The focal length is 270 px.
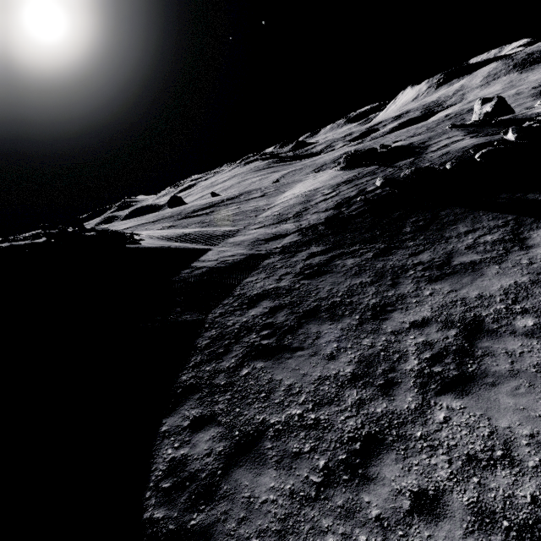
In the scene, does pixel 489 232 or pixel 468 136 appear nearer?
pixel 489 232

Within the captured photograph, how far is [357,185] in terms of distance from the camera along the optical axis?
18.3 meters

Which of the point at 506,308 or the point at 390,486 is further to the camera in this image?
the point at 506,308

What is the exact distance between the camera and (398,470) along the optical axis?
4340 mm

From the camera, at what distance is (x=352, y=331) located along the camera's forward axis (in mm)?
7375

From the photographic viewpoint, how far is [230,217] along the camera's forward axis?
21.5 m

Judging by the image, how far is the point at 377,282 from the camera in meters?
9.20

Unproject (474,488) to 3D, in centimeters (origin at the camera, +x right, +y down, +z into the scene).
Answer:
(296, 315, 392)

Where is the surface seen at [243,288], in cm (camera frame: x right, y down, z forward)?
(-109, 72, 1072)

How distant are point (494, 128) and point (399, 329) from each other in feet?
74.9

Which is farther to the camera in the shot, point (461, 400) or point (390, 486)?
point (461, 400)

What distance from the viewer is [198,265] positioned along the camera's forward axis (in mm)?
13125

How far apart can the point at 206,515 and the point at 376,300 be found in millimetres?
6618

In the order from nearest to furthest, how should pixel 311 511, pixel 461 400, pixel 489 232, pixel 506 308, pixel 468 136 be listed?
pixel 311 511 < pixel 461 400 < pixel 506 308 < pixel 489 232 < pixel 468 136

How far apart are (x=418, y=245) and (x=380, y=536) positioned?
965cm

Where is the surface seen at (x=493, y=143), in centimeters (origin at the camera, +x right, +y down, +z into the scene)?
(1332, -761, 1617)

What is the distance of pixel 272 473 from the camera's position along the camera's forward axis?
4.61 meters

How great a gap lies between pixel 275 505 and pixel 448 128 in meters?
30.4

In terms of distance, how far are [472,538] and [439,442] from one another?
1.23m

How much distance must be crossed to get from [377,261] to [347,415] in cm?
661

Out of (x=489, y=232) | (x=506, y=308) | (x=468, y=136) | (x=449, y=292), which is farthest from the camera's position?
(x=468, y=136)

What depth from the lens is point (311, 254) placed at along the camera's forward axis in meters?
12.4

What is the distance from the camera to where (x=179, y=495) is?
4.57 m
